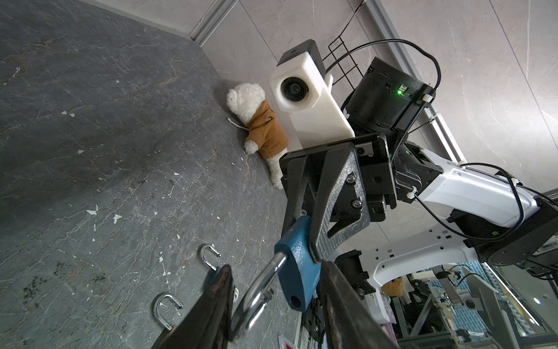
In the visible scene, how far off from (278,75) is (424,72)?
2.023ft

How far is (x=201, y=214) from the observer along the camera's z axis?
0.34 m

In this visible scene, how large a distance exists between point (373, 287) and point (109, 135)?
0.55m

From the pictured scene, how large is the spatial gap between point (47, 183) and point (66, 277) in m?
0.09

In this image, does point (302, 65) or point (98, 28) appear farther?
point (98, 28)

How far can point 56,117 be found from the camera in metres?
0.24

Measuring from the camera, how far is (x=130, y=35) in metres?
0.41

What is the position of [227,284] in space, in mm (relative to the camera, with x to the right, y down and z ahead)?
(-22, 47, 82)

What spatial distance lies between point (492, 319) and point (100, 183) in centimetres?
103.2

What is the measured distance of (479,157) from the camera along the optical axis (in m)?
0.59

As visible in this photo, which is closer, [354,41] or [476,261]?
[476,261]

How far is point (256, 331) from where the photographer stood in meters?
0.32

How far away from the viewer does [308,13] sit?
23.27 inches

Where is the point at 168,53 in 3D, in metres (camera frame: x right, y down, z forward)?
(-0.277, -0.262, 0.488)

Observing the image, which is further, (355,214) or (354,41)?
(354,41)

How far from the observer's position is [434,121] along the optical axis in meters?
0.56

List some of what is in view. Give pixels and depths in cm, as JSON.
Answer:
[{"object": "shackle", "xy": [259, 290], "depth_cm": 8.2}, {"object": "blue padlock", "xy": [297, 272], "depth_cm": 10.2}]

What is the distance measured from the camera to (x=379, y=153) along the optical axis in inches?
6.35
